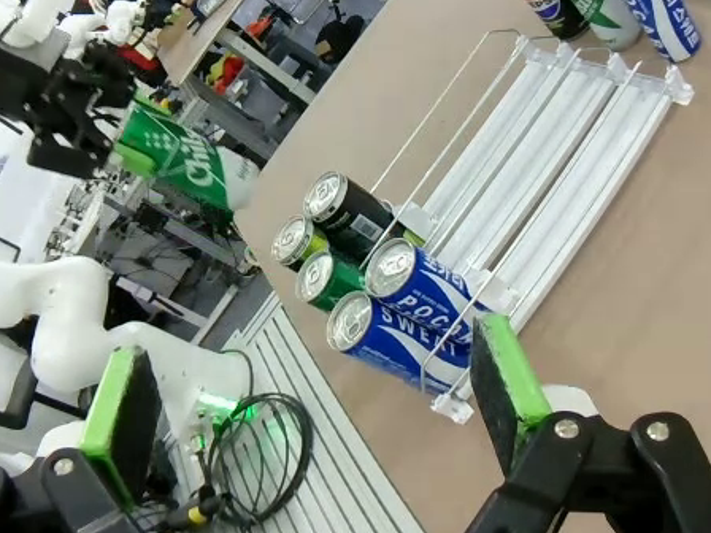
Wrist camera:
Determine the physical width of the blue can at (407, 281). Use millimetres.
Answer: 49 millimetres
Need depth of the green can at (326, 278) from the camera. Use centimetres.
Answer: 51.1 centimetres
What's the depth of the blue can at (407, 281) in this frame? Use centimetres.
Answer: 43.3 centimetres
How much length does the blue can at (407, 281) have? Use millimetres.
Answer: 87 millimetres
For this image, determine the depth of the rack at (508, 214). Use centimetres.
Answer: 57.4 centimetres
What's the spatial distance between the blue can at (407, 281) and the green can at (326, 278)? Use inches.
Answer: 4.0 inches
